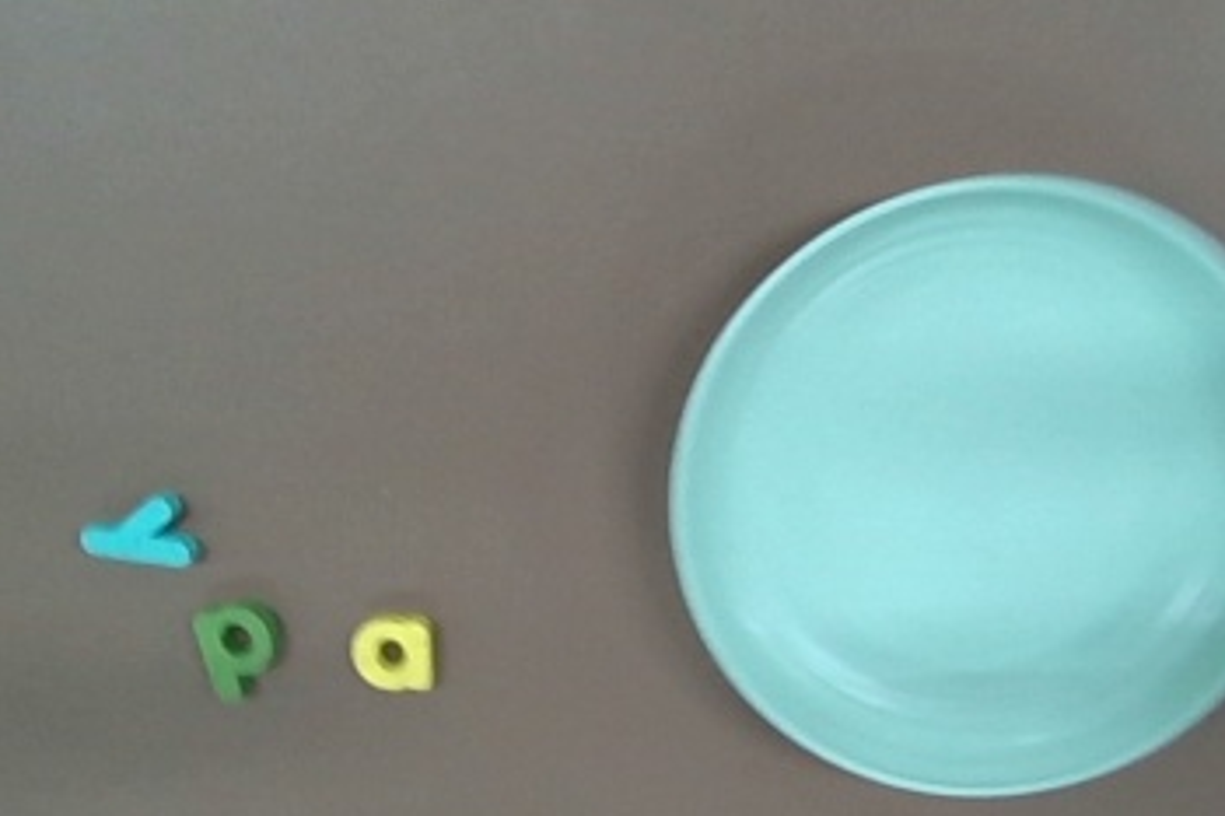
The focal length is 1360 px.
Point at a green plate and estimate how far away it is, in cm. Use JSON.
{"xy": [999, 488], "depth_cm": 43.8}
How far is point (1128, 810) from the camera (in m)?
0.478
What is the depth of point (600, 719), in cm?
46.6
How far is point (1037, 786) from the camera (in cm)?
44.6
